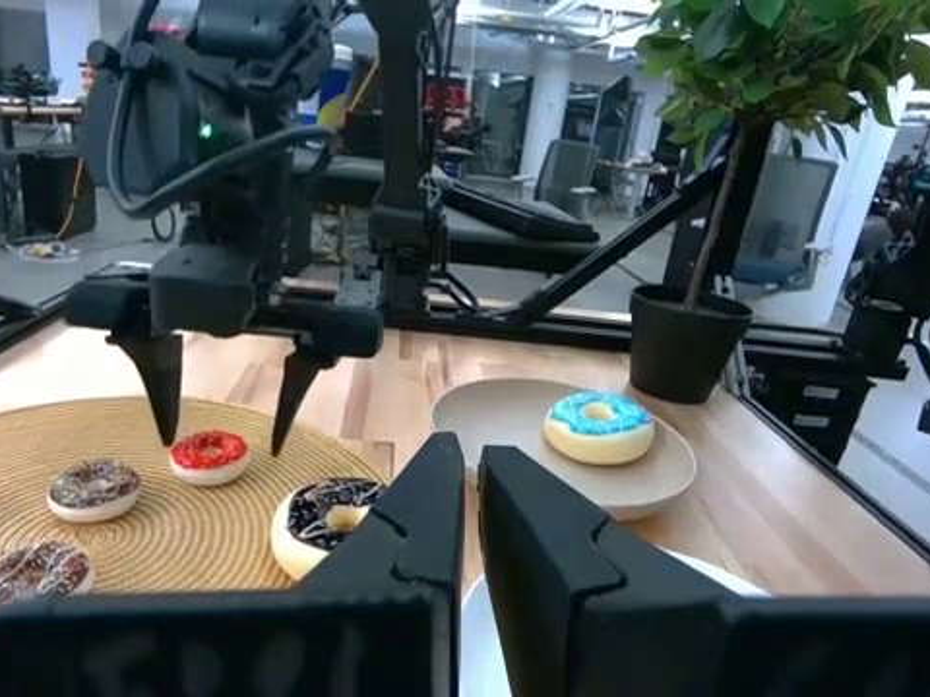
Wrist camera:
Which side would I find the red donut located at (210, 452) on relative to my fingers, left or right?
left
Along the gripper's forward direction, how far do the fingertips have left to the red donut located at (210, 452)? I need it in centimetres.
29.0 centimeters
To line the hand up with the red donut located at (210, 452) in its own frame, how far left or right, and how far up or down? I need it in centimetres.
left: 15.7 centimeters, down: 15.8 centimeters
